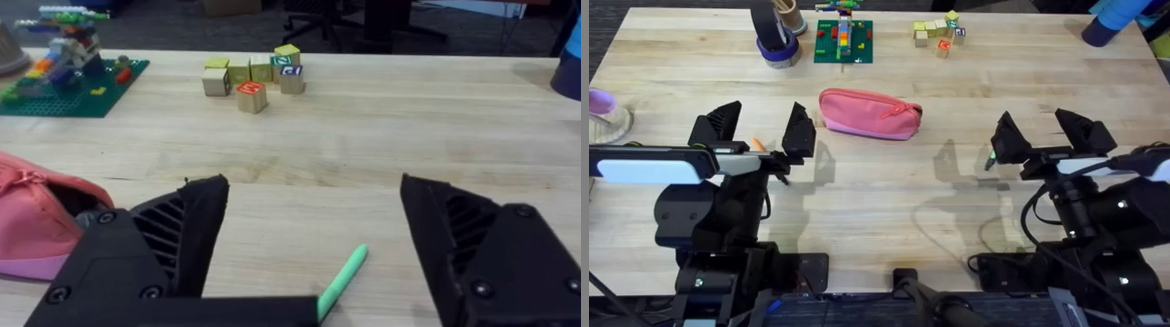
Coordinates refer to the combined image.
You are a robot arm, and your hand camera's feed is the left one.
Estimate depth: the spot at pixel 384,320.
Around 29.1 centimeters
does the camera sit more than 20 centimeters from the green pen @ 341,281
Yes
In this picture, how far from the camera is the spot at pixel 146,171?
Around 43.4 centimeters
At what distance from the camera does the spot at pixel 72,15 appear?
Around 53.1 centimeters
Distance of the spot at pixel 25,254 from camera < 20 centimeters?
No
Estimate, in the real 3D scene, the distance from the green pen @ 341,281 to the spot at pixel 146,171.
Around 25.2 centimeters
